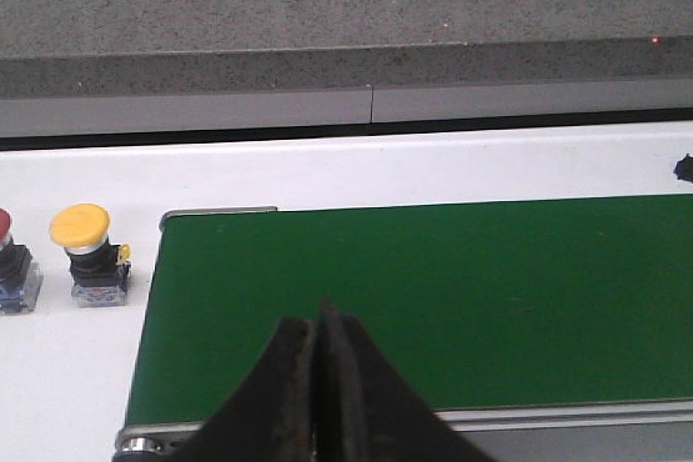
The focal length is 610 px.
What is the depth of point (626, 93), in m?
0.571
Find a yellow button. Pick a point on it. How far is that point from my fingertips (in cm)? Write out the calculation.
Where the fingertips would meet: at (313, 393), depth ~ 11.6 cm
Yellow button: at (80, 225), depth ~ 40.2 cm
Forward = object depth - fingertip depth = 40.2 - 11.6 = 28.6 cm
Right of the fingertips ~ -15.3 cm
Down from the fingertips ~ -2.8 cm
Distance = sqrt(forward**2 + right**2 + down**2) = sqrt(28.6**2 + (-15.3)**2 + (-2.8)**2) = 32.6 cm
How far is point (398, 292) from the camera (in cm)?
36.7
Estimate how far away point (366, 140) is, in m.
0.584
